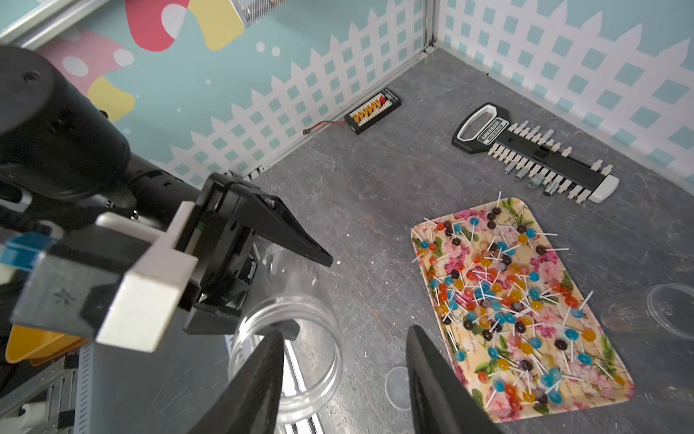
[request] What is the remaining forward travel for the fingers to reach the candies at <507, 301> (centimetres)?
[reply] 23.0
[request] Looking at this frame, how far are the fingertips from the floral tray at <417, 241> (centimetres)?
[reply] 41.8
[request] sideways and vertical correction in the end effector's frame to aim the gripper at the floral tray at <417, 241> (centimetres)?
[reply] right 14.8 and down 17.9
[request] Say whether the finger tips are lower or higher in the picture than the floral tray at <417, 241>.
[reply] lower
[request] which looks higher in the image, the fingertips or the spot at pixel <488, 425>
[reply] the fingertips
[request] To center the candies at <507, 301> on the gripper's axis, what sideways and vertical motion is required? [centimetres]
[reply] right 26.7 and down 21.1
